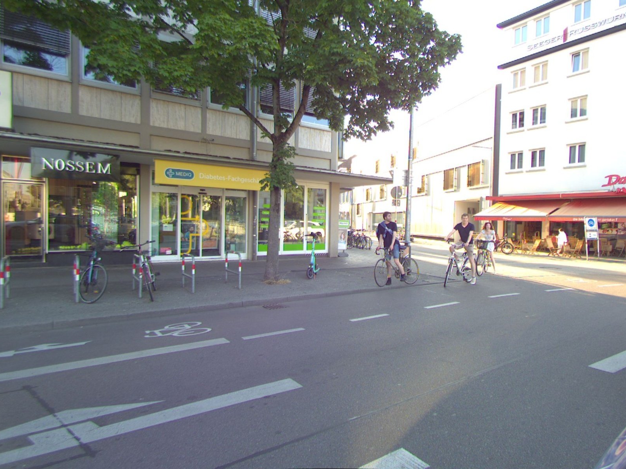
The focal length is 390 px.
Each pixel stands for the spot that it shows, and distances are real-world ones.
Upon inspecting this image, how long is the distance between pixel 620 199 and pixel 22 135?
87.9ft

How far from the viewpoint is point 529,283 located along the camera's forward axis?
33.2 feet

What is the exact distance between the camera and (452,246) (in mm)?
10224

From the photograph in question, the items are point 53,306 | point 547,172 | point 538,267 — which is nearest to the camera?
point 53,306

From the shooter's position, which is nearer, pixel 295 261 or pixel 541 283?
pixel 541 283

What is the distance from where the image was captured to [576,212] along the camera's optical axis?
68.2 ft

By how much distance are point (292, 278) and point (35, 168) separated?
661cm

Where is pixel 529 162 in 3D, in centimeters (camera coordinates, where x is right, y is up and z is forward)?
(1503, 482, 2623)

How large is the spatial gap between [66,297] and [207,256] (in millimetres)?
6063

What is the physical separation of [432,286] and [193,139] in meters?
8.82

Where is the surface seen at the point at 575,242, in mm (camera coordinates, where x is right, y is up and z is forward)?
(15494, -461, 22222)

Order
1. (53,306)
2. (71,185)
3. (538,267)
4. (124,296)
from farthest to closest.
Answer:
(538,267)
(71,185)
(124,296)
(53,306)

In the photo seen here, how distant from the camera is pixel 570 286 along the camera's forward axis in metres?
9.52

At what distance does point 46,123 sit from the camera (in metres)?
10.9

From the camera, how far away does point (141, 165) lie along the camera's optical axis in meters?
12.1

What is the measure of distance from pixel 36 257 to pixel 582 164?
27822mm

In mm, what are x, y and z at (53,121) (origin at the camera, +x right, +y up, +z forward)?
(-7122, 2997, 10980)

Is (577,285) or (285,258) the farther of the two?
(285,258)

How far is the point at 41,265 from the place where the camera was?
10926mm

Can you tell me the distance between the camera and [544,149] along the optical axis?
84.7 feet

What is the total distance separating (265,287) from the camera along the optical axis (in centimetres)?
907

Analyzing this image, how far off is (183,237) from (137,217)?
178 centimetres

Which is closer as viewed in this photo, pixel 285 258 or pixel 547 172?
pixel 285 258
